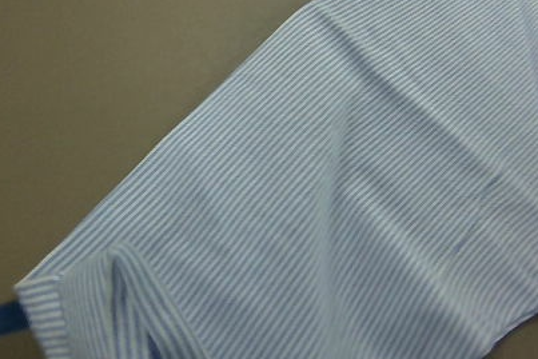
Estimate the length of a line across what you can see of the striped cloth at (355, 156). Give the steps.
Real size ≈ 16.3 cm
Endpoints: (263, 45), (503, 335)
Apparent size = √((503 - 263)² + (335 - 45)²) = 376 px
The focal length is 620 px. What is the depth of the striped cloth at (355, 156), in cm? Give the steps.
Depth = focal length × real size / apparent size = 620 × 16.3 / 376 = 26.9 cm
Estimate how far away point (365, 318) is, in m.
0.24
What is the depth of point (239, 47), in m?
0.31
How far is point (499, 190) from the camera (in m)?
0.30
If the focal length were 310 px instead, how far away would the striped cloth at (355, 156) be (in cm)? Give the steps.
Depth = focal length × real size / apparent size = 310 × 16.3 / 376 = 13.4 cm
